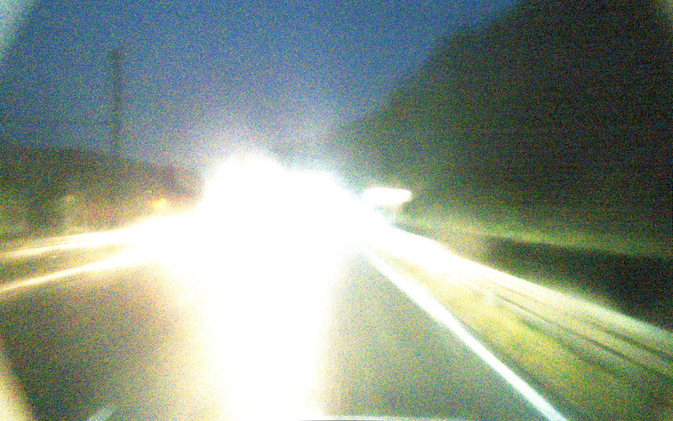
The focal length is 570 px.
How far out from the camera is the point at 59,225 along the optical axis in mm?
79929

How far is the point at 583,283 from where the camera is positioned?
910 cm

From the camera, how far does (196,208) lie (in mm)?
31670

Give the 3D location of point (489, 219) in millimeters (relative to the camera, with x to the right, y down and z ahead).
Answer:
(4917, 384, 18850)

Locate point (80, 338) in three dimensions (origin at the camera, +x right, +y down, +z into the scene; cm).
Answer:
(-299, 143, 646)

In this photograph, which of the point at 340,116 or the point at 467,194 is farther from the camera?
the point at 340,116

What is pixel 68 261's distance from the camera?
1452cm

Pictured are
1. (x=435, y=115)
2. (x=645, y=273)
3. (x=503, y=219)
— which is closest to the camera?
(x=645, y=273)

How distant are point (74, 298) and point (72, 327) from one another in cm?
229

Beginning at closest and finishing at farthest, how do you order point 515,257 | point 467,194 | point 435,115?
point 515,257 < point 467,194 < point 435,115

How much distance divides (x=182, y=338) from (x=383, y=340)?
235cm

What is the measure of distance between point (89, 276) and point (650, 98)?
12622 millimetres

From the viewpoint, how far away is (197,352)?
608cm

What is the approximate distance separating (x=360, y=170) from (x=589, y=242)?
23.0 meters

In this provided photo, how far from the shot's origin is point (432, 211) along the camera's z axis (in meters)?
28.8

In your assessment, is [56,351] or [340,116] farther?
[340,116]

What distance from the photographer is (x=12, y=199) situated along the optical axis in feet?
215

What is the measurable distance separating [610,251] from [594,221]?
2.08 metres

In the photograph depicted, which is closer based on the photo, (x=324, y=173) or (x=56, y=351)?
(x=56, y=351)

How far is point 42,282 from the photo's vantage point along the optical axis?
11836mm

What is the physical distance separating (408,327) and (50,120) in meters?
25.7

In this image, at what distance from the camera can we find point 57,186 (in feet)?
259

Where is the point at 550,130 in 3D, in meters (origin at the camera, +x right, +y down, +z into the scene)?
(6.36, -2.23, 17.26)
